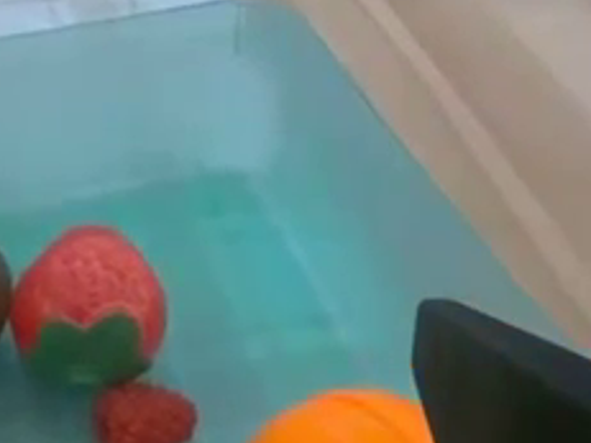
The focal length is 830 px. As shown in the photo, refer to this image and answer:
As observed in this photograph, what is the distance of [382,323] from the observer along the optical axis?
0.834 ft

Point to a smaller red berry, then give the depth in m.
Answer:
(144, 423), 0.215 m

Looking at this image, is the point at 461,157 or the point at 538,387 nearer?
the point at 538,387

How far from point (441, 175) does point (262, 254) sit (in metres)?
0.088

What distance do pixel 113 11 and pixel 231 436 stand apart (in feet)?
0.714

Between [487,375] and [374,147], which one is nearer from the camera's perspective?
[487,375]

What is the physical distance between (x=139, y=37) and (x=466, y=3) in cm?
21.2

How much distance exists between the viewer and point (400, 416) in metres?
0.197

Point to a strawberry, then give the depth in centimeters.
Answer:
(88,308), 20.8 centimeters

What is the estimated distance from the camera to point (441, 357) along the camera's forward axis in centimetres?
10.6

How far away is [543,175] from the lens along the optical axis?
1.137 feet

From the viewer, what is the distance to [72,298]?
0.208 metres

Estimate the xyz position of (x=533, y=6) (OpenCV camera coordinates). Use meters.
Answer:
(0.109, -0.103, 0.432)

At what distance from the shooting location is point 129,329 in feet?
0.694

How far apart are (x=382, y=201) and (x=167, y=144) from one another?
3.68 inches

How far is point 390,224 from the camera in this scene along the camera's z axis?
0.235 m

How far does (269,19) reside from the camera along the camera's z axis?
27.0cm

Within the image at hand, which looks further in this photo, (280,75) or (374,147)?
(280,75)

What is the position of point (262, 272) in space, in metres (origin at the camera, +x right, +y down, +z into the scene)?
(-0.012, 0.017, 0.281)
